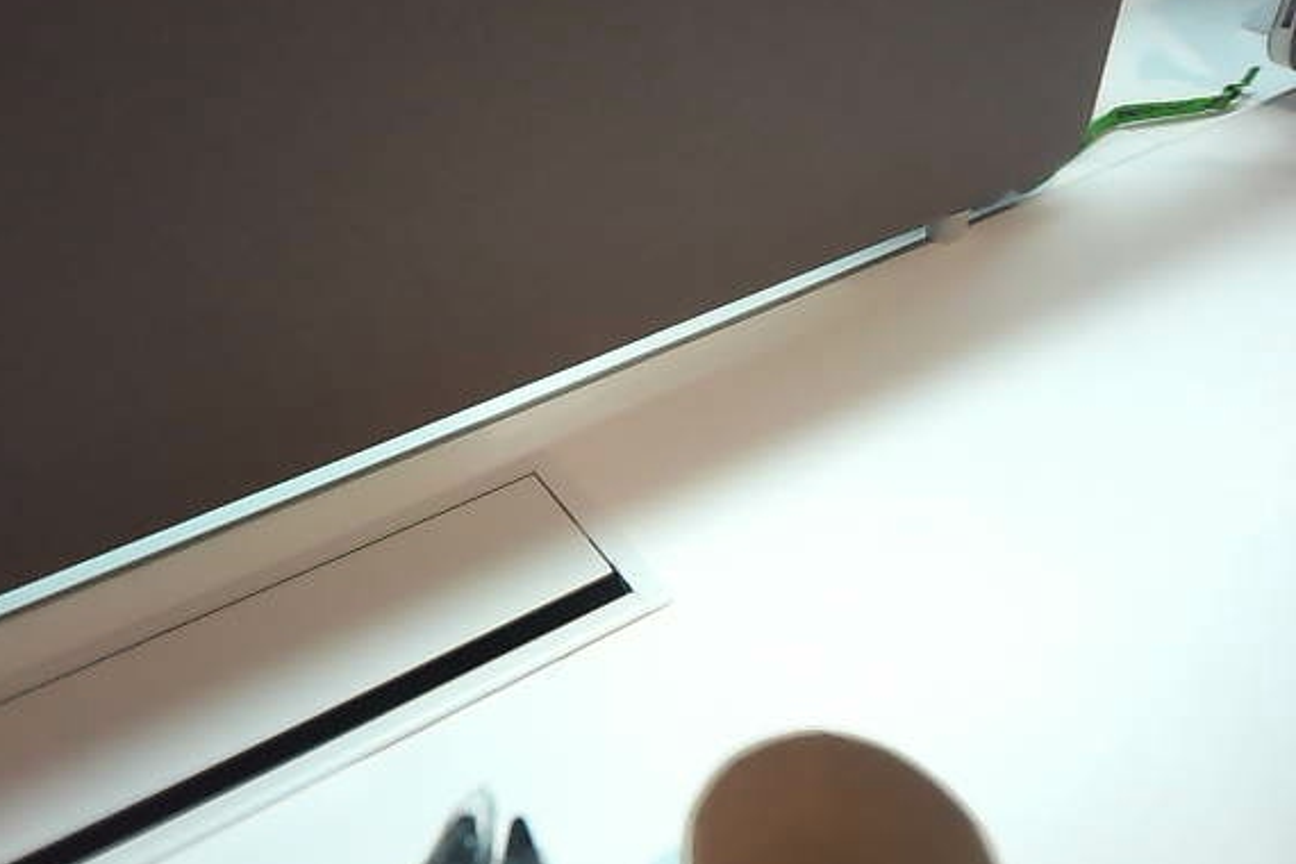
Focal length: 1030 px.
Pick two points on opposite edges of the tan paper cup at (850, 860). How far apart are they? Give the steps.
Actual span ≈ 7.5 cm
Edges: (683, 860), (992, 860)
Span in the image = 992 − 683 = 309 px
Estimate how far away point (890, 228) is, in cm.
59.5
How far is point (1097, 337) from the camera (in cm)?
55.2
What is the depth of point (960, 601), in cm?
42.5
